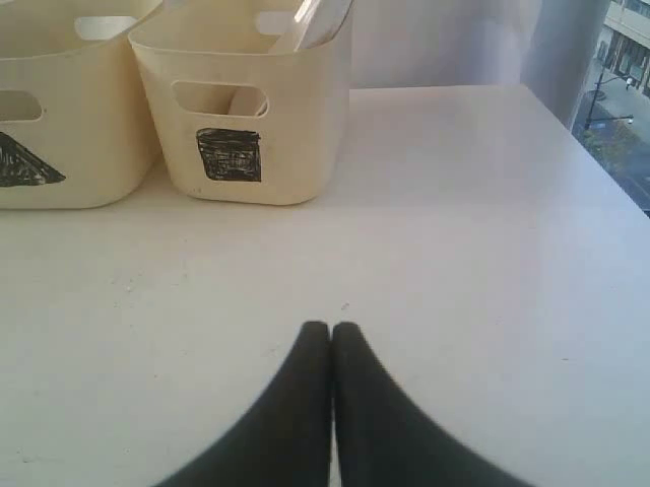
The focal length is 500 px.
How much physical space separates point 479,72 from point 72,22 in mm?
546

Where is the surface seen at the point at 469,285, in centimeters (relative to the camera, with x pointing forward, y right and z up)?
(38.2, 11.0, -4.8)

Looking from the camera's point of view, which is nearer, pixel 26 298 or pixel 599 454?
pixel 599 454

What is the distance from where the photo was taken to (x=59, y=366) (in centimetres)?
32.8

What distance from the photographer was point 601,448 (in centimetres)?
27.5

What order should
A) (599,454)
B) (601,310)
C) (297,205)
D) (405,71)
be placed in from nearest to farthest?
1. (599,454)
2. (601,310)
3. (297,205)
4. (405,71)

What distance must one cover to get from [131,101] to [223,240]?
152 millimetres

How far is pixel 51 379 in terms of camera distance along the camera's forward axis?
0.320 m

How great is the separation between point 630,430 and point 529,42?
0.590m

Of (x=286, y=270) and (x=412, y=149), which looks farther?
(x=412, y=149)

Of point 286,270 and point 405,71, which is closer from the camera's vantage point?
point 286,270

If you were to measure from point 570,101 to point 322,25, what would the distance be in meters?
0.522

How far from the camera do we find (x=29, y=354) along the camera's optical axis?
337 mm

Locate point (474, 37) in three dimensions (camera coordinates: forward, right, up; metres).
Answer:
(0.724, 0.216, 0.266)

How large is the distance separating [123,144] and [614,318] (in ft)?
1.383

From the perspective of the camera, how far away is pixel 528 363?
12.69 inches

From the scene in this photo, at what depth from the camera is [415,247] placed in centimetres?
42.0

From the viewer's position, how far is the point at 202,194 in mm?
479

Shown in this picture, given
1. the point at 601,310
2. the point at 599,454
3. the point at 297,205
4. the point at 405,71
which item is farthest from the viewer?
the point at 405,71

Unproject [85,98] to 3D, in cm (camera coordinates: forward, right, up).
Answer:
(41.1, -19.4, 10.1)

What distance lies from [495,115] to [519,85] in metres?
0.111

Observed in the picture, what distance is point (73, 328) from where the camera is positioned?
13.95 inches

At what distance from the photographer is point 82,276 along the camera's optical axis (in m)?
0.399
